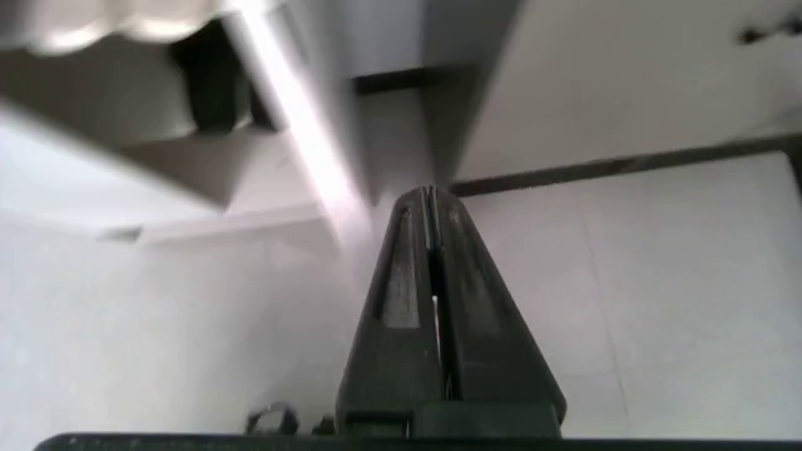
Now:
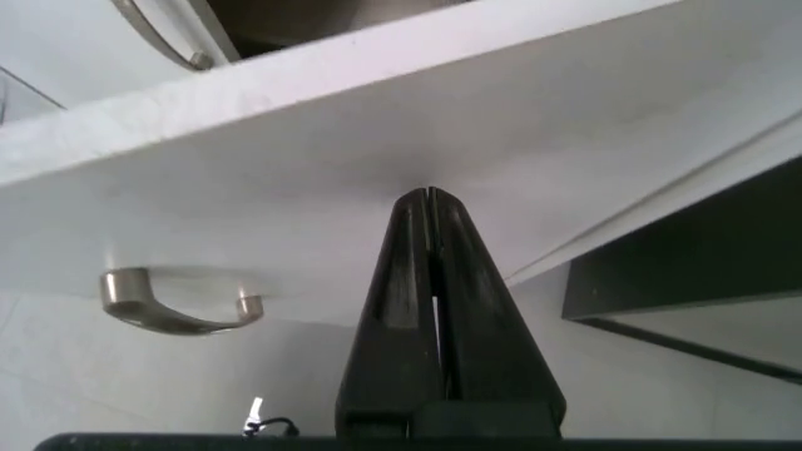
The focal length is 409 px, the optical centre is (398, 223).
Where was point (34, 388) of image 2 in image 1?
out of view
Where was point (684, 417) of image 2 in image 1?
[561, 247]
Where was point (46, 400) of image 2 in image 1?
out of view
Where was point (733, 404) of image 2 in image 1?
[593, 221]
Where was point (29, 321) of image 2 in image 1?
out of view
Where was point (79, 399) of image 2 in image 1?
out of view
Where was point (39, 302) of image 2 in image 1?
out of view
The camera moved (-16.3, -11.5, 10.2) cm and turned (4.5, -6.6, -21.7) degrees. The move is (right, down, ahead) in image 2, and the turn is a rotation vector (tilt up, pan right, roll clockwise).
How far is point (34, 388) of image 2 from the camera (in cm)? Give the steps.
In image 1: out of view, so can't triangulate
Estimated depth ≈ 99.5 cm
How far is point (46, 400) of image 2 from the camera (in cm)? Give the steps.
In image 1: out of view, so can't triangulate
Estimated depth ≈ 98.8 cm
